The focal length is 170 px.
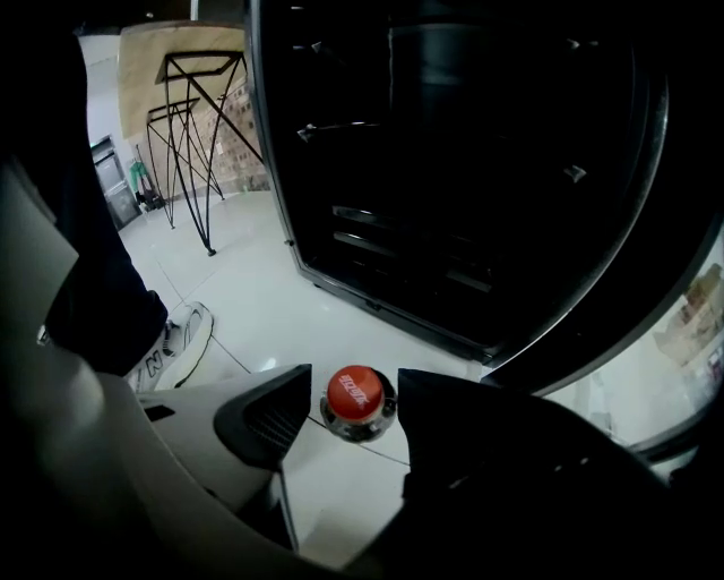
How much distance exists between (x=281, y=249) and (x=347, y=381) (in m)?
0.48

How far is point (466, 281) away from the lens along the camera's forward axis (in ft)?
0.69

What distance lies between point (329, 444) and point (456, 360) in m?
0.23

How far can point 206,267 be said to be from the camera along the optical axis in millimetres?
447

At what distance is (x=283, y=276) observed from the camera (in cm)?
39.3

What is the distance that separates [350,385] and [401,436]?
7.25 inches

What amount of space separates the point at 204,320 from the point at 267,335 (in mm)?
184

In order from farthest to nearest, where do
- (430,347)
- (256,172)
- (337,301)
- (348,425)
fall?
(256,172) > (337,301) > (430,347) > (348,425)

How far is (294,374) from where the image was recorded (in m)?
0.08

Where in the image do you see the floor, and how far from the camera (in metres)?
(272,306), 0.335 metres

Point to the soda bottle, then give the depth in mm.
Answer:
(354, 393), 79 mm

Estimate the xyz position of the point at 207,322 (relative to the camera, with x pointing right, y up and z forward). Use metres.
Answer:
(-0.344, -0.079, 0.300)

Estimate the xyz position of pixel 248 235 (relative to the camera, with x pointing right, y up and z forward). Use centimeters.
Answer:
(-43.0, 19.6, 56.4)

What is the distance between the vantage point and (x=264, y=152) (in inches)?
7.16

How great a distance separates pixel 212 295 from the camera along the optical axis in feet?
1.19

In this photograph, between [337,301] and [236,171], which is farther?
[236,171]

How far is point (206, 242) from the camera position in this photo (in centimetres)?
47.1

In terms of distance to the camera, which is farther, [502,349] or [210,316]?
[210,316]

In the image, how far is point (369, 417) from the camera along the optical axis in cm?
7.6
